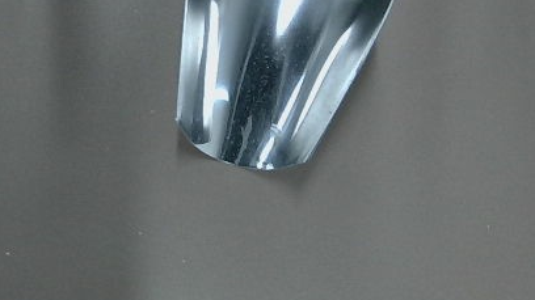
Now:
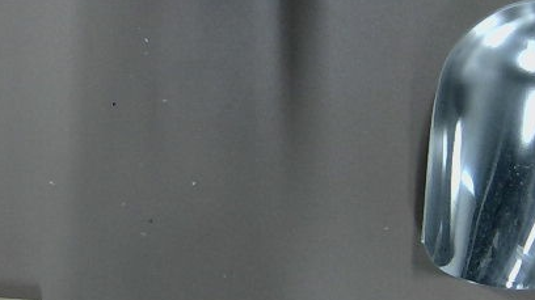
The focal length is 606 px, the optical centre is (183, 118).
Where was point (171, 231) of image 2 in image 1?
out of view
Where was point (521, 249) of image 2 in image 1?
[274, 127]
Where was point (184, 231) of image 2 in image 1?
out of view
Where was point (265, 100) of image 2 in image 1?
out of view
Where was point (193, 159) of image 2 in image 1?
out of view
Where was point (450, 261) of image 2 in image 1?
[208, 141]
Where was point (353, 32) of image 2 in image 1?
out of view
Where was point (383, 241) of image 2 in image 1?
[149, 125]
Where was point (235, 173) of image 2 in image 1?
out of view
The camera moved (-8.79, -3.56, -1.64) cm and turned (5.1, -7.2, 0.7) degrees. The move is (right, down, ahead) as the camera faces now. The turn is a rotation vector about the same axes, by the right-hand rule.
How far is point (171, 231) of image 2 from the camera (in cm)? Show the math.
Match in image 1: out of view, so can't triangulate
Estimated depth ~ 35.1 cm
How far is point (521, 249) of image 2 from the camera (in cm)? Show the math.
Match in image 1: (274, 127)
Lens distortion: small
With the camera's turn undone = (274, 127) rotated by (-5.1, 7.2, -0.7) degrees = (355, 181)
Shift in x = 355 - 521 = -166 px
Pixels from centre = 355 - 183 = 172 px
Depth = (focal length * move right - pixels from centre * move ahead) / shift = (606 * (-8.79) - 172 * (-1.64)) / (-166) = (-5326.74 - (-282.08)) / (-166) = -5044.66 / (-166) = 30.4 cm
